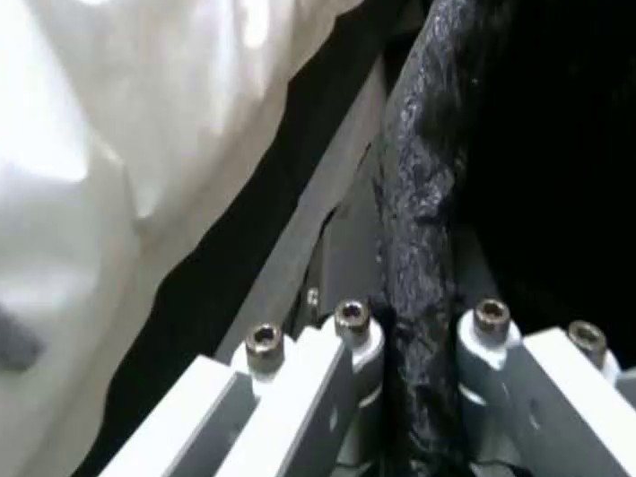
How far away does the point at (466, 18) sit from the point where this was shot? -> Around 11.4 cm.
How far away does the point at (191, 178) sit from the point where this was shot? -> Around 33.0 cm.
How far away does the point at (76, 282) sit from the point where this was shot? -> Around 23.9 cm.
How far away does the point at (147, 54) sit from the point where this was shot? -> Around 28.8 cm.
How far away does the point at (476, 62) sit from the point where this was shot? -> Around 11.5 cm.
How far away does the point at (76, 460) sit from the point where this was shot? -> Around 28.3 cm.
